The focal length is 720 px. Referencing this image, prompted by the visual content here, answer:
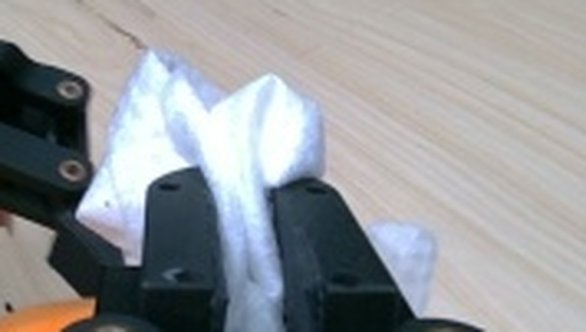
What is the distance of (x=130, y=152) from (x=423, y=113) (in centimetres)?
24.2

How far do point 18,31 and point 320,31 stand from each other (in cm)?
18.7

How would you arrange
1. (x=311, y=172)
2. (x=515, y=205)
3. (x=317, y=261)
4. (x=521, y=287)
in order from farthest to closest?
(x=515, y=205) > (x=521, y=287) > (x=311, y=172) > (x=317, y=261)

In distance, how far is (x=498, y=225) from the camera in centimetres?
29.4

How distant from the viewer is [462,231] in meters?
0.29

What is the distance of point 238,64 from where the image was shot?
389 mm

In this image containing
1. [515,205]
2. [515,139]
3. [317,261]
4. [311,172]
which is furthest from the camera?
[515,139]

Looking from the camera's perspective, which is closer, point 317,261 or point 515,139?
point 317,261

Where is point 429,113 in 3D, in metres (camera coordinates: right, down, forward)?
(0.062, -0.024, 0.351)

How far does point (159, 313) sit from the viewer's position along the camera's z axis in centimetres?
7.3

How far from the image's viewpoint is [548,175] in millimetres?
316

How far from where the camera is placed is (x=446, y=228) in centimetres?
29.3

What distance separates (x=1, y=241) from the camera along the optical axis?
0.29m

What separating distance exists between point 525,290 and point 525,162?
0.236 ft

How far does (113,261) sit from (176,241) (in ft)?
0.17

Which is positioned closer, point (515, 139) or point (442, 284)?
point (442, 284)

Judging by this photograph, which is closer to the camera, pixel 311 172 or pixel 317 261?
pixel 317 261

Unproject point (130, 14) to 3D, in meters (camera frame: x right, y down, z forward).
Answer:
(-0.102, -0.095, 0.438)

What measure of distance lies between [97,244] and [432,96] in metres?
0.26

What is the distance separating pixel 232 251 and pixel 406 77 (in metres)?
0.29

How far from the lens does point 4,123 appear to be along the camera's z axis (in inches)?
6.35

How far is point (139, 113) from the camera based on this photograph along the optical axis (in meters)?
0.13

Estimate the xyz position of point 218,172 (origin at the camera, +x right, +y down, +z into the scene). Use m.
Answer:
(-0.011, 0.001, 0.109)
